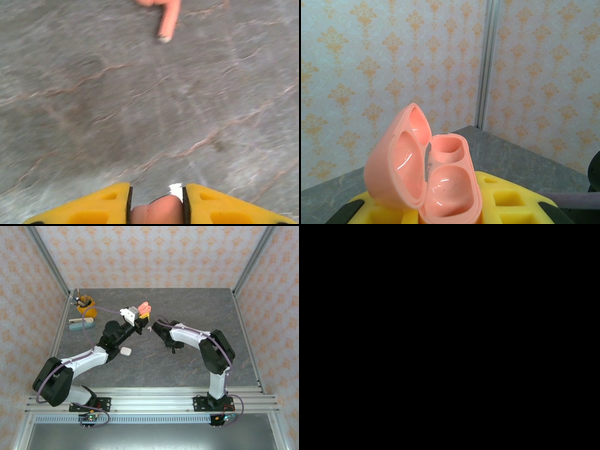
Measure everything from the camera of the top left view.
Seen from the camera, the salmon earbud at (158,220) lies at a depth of 8.4 cm.
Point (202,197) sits 8.0 cm from the camera.
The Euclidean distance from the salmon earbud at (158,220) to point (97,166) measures 4.8 cm.
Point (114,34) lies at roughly 11.7 cm from the camera.
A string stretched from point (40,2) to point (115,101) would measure 5.4 cm.
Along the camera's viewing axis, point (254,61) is 14.2 cm out.
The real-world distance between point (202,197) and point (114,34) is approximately 8.1 cm.
